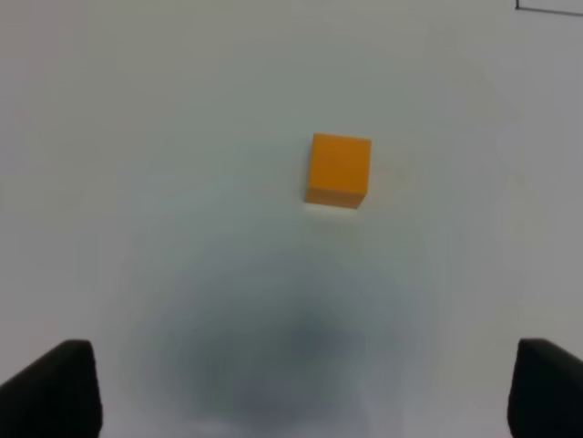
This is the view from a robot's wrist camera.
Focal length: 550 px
Along the viewing direction, how far away is the spot at [224, 257] in m? Just the number.
0.379
What is the distance between the spot at [224, 257] and the spot at [378, 322], measured point to point in m? Just the number.
0.114
Guess how far the spot at [309, 356] is from the lens. Answer in m. Just the number.
0.367
What's the distance between the spot at [309, 356] and the spot at [473, 25] in m? Just the number.
0.287
Distance from camera to the spot at [369, 379]: does it exceed 0.7 m? (Y/N)
N
